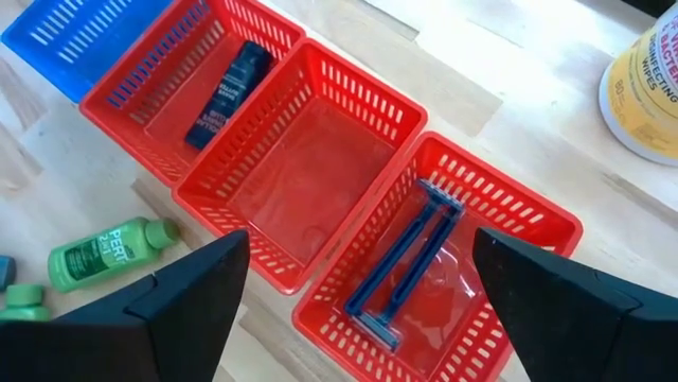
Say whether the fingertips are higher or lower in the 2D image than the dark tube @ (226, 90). lower
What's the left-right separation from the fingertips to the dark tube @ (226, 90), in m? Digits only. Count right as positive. -0.105
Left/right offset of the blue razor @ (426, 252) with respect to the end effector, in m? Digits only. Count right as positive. +0.055
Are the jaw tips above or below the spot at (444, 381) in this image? above
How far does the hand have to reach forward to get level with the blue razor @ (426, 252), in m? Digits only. 0.127
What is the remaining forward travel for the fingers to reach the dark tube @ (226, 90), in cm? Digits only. 20.9
